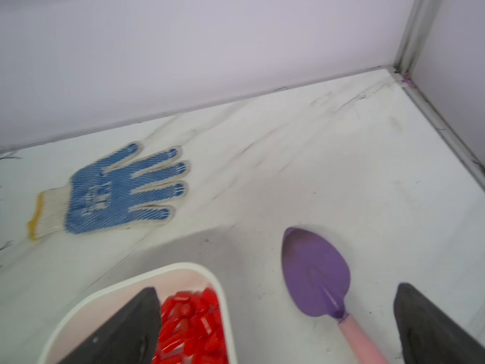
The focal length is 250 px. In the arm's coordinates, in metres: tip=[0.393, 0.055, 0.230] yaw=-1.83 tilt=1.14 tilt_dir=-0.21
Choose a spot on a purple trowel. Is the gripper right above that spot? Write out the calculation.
Purple trowel: pixel (313, 275)
Where the gripper would land: (292, 343)
Error right in the image ≈ 0.026 m
Error up in the image ≈ 0.054 m
Image right, in the arm's axes = (cos(yaw), sin(yaw)) = (cos(-1.83), sin(-1.83)) = (-0.256, -0.967)
Image up, in the arm's axes = (-sin(yaw), cos(yaw)) = (0.967, -0.256)
Move = error right × image right + error up × image up = 0.026 × (-0.256, -0.967) + 0.054 × (0.967, -0.256) = (0.046, -0.039) m
Goal = tip + move = (0.393, 0.055) + (0.046, -0.039) = (0.439, 0.016) m
Length of the move = √(0.046² + (-0.039)²) = 0.060 m
Lined up (within 0.02 m)? 0.060 ≥ 0.02, so no
